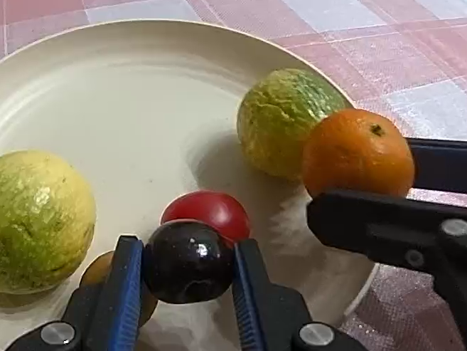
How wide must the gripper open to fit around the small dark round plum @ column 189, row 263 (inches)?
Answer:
1.0 inches
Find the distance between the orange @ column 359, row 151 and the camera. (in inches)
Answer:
4.9 inches
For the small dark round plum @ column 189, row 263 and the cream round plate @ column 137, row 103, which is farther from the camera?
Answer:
the cream round plate
